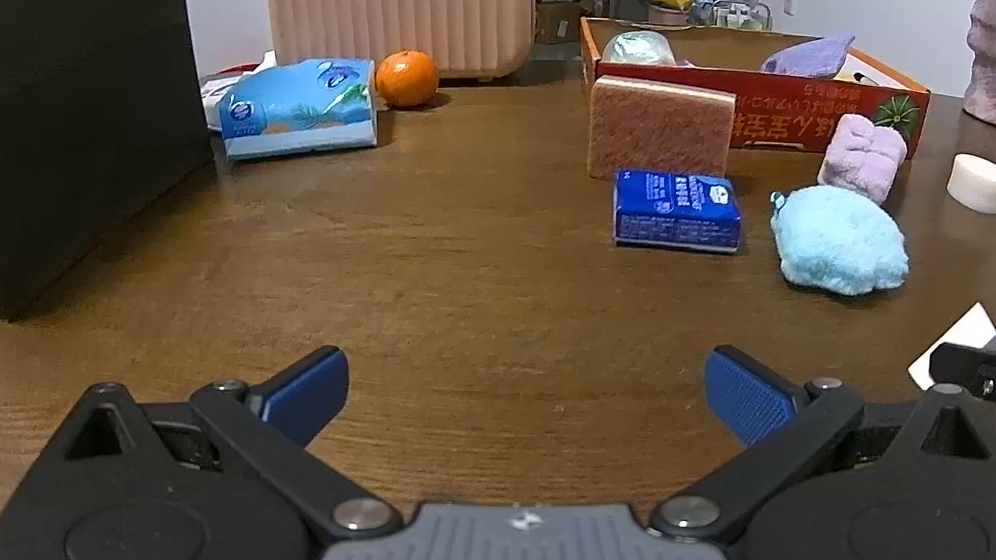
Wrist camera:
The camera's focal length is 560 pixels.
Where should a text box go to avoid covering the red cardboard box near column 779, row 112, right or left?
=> Left
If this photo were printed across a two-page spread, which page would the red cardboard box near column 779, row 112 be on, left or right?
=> Right
